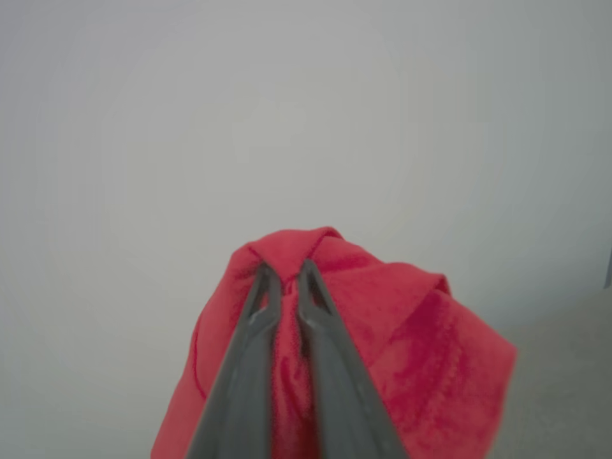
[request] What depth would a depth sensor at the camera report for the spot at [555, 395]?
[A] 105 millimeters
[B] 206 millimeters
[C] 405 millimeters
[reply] C
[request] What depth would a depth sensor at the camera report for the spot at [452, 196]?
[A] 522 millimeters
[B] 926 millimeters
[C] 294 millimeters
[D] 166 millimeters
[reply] A
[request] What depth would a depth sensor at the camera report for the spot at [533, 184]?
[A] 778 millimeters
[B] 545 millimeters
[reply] B
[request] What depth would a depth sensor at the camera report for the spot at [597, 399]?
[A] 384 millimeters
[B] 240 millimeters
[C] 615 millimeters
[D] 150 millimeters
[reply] A
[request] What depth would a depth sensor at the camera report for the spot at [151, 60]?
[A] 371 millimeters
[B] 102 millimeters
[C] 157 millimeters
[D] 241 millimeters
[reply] A
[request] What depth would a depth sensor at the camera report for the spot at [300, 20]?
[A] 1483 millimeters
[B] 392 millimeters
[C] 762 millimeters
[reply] B
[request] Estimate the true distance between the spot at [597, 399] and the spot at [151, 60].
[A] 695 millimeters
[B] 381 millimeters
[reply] A
